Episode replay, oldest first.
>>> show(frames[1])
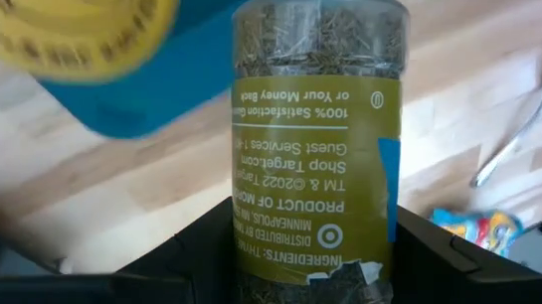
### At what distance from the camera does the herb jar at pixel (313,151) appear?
2.7 inches

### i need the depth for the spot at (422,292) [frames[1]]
2.7 inches

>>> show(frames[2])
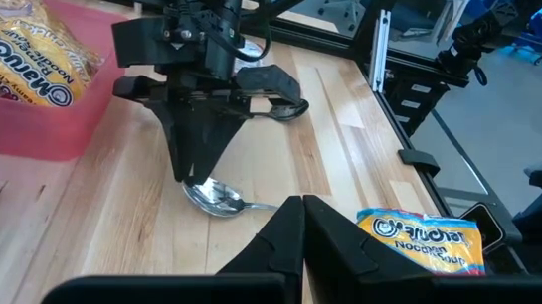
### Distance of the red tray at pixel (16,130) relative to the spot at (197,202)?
6.0 inches

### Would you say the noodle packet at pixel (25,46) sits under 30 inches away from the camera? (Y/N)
Y

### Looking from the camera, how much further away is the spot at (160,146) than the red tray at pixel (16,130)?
3.1 inches

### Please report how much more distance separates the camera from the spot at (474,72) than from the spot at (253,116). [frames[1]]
7.1 inches

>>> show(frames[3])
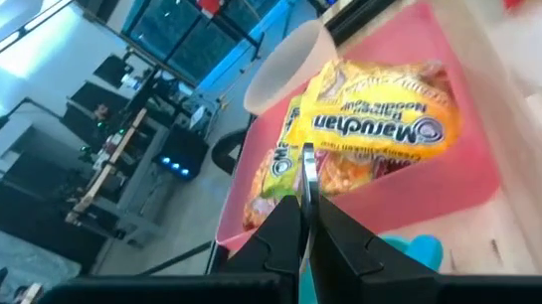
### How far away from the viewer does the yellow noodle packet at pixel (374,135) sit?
9.5 inches

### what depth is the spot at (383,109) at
9.8 inches

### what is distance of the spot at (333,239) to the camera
2.9 inches

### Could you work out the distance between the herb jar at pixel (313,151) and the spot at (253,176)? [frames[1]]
0.6 inches

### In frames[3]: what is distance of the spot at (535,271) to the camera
6.6 inches

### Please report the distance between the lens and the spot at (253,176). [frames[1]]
2.9 inches

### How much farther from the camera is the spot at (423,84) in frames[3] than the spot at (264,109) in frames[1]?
7.2 inches

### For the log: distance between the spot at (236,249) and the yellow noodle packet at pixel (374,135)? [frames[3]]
6.8 inches

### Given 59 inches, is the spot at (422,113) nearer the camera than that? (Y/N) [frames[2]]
Y

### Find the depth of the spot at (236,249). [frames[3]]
12.5 inches

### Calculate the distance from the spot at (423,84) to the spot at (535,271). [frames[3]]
5.7 inches

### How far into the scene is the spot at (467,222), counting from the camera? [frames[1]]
13.2 inches

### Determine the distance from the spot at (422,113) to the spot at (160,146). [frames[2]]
24.3 inches

